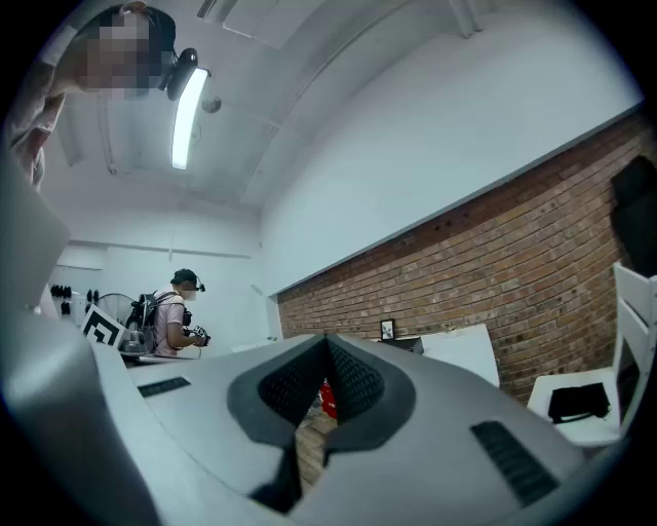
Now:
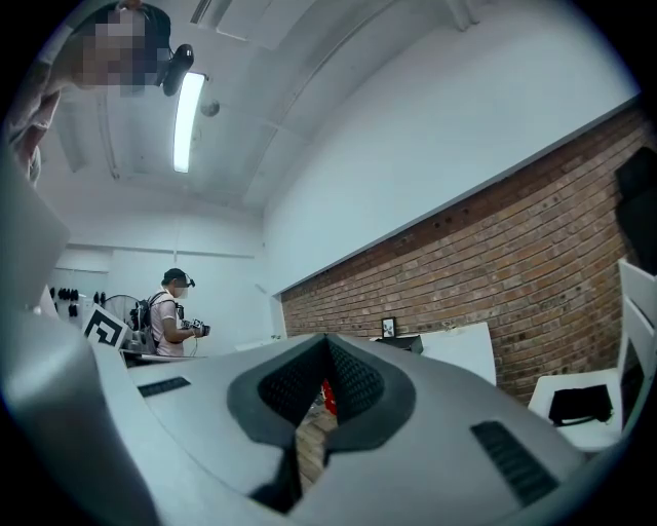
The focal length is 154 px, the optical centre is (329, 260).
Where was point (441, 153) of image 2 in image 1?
[443, 158]
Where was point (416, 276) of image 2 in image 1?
[415, 279]
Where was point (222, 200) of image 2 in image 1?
[219, 199]
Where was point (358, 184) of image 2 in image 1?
[359, 186]
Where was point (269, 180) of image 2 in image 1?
[268, 180]
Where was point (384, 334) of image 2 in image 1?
[383, 336]
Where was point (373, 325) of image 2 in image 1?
[371, 327]
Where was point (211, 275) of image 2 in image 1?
[207, 275]
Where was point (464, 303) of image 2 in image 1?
[463, 305]
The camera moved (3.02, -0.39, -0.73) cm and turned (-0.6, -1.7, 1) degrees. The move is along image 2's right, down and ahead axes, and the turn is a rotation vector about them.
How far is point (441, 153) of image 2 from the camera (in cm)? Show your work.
Match in image 1: (443, 158)
Lens distortion: too large to triangulate
Estimated depth ≈ 66.9 cm
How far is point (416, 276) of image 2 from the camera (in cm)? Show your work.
Match in image 1: (415, 279)
Lens distortion: too large to triangulate
Estimated depth ≈ 92.8 cm
